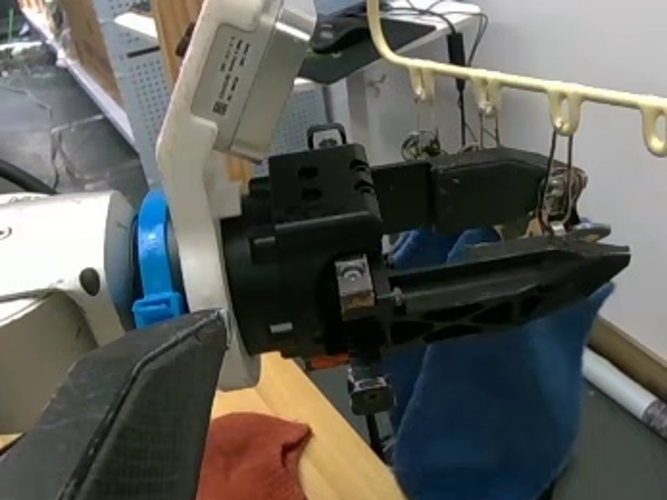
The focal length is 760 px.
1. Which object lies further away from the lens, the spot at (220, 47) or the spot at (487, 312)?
the spot at (487, 312)
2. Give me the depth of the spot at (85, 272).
20.1 cm
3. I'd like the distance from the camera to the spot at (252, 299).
20.7 cm
